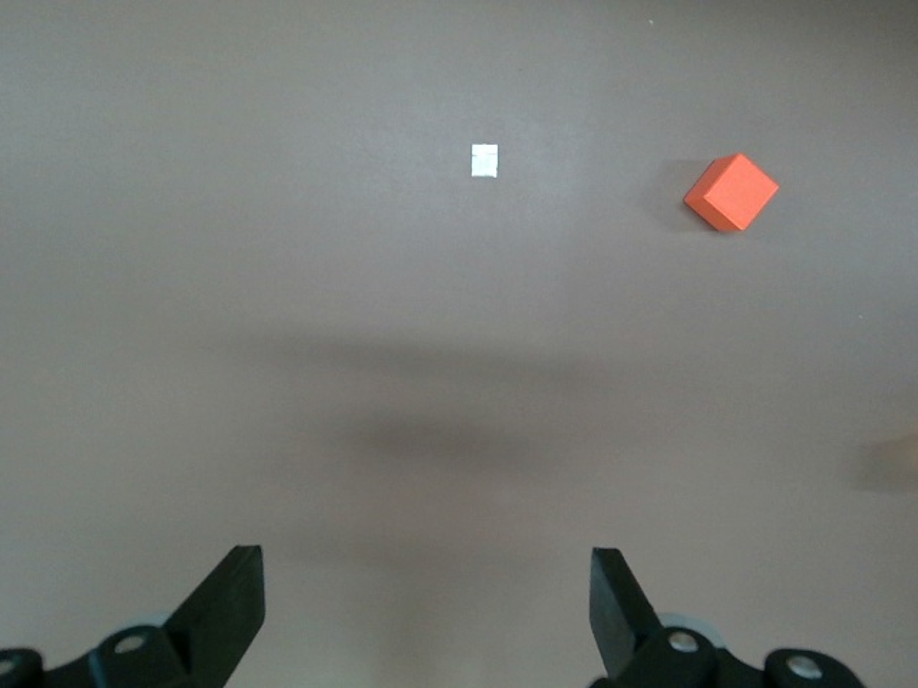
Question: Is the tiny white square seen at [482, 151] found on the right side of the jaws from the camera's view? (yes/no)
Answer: Yes.

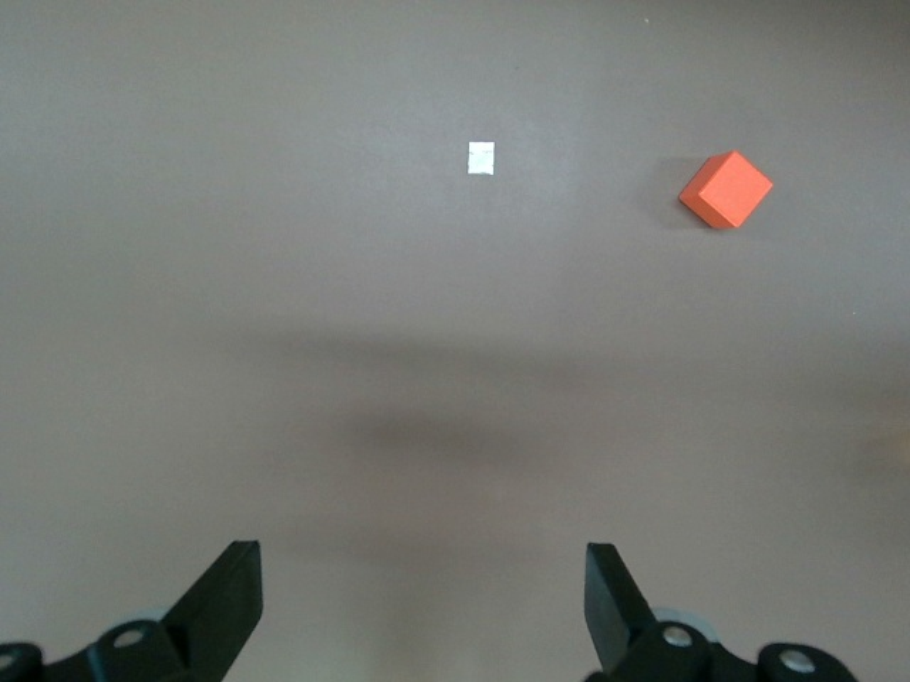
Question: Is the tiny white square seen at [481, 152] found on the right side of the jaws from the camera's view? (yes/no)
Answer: Yes.

